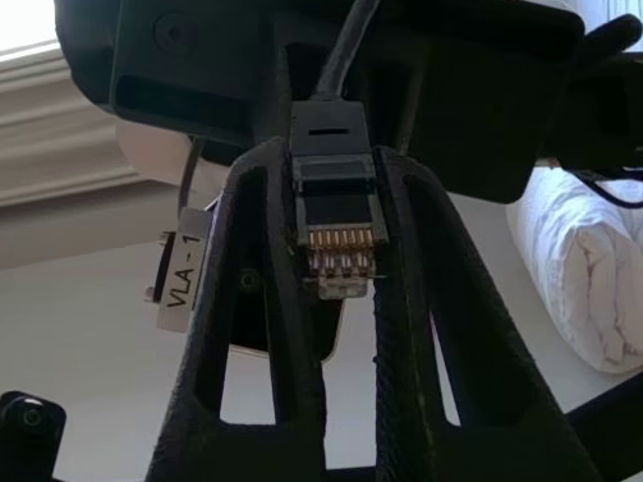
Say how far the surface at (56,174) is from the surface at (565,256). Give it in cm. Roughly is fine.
roughly 189 centimetres

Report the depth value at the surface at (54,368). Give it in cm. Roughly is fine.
roughly 274 centimetres

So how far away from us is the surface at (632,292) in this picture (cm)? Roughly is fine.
roughly 191 centimetres

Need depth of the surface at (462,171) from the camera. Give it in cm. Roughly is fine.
roughly 21 centimetres

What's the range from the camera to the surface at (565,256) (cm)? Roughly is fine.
roughly 188 centimetres

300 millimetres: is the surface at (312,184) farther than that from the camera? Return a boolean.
false

